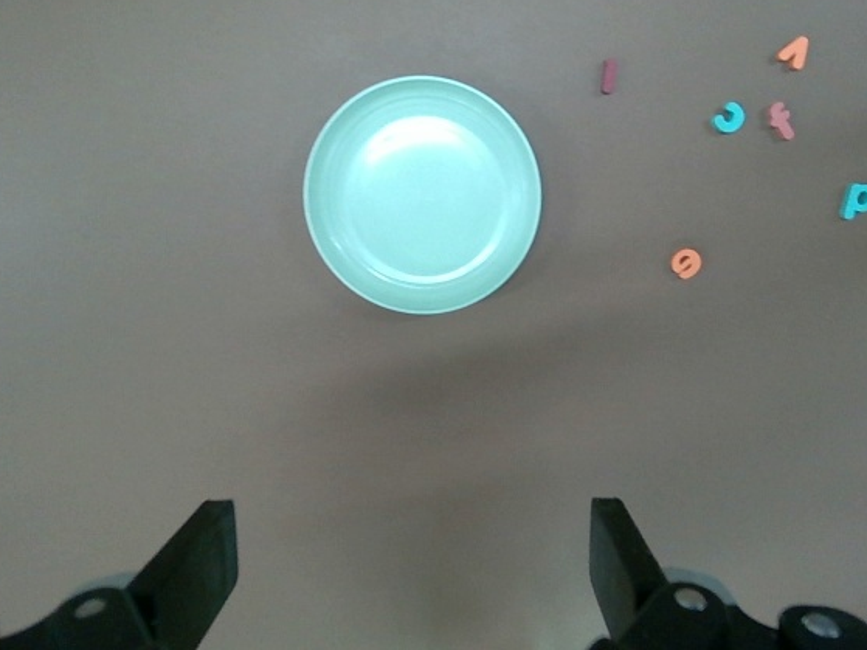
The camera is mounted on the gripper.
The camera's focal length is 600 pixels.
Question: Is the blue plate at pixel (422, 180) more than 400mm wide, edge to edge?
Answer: no

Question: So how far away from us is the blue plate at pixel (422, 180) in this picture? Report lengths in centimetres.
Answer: Approximately 51.5cm.

